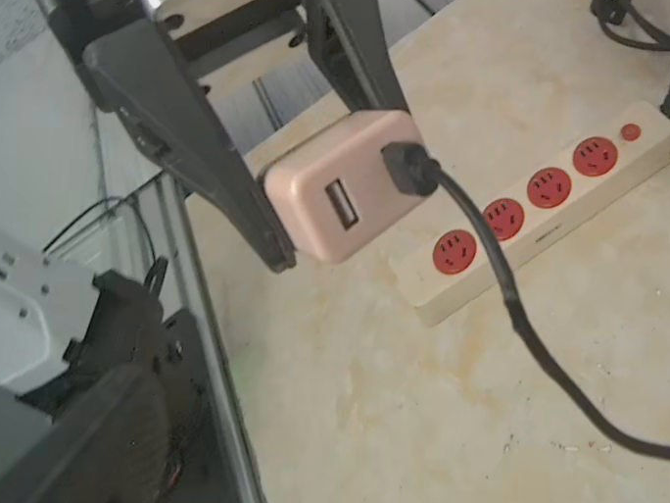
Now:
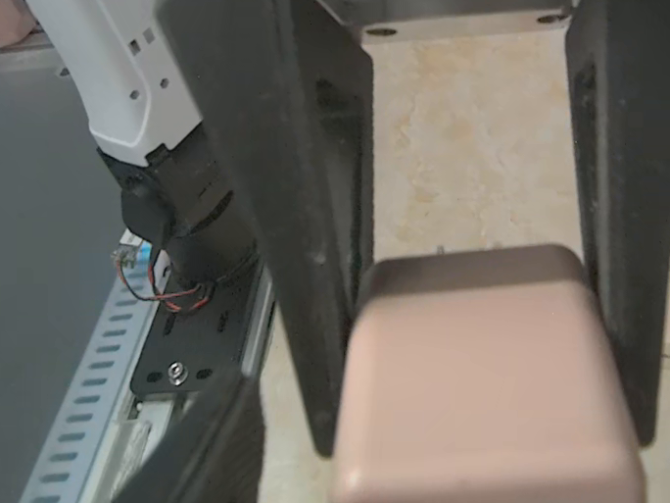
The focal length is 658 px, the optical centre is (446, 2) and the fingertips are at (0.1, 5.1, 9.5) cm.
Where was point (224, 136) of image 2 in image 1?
[164, 123]
